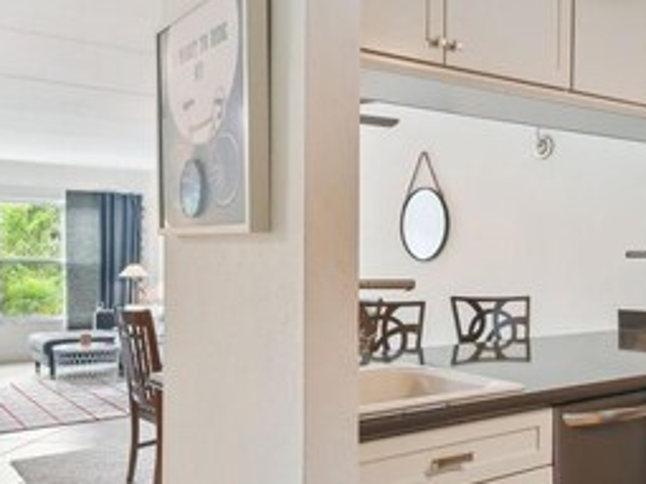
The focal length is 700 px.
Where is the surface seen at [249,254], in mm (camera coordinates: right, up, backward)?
(-146, -27, -1432)

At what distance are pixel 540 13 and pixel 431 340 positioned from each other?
2.39m

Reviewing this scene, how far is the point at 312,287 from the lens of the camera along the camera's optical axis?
1.24 metres

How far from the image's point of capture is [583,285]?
3.27 meters

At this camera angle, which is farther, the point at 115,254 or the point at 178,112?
the point at 115,254

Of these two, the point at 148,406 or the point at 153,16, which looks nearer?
the point at 153,16

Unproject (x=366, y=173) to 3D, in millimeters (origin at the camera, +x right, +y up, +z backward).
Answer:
(294, 448, -4601)

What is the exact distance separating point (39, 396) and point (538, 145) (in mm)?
5056

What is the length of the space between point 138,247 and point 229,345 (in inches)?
313

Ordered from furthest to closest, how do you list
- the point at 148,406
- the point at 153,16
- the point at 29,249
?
the point at 29,249, the point at 148,406, the point at 153,16

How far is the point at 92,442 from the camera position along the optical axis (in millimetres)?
4883

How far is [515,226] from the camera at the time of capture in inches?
142

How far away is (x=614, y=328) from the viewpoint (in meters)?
3.17

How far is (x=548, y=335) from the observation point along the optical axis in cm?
334

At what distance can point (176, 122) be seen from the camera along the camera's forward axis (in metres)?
1.65

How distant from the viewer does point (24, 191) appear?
8.69 metres

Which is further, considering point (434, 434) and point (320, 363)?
point (434, 434)

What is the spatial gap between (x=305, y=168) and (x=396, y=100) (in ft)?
3.26

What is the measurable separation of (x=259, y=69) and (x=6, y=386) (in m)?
6.58

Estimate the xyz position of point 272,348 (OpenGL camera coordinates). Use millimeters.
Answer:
(-93, -203, -1333)

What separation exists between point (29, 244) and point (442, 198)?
639 centimetres

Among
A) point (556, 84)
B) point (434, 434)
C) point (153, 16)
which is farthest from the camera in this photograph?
point (153, 16)

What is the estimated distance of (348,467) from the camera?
4.23 ft
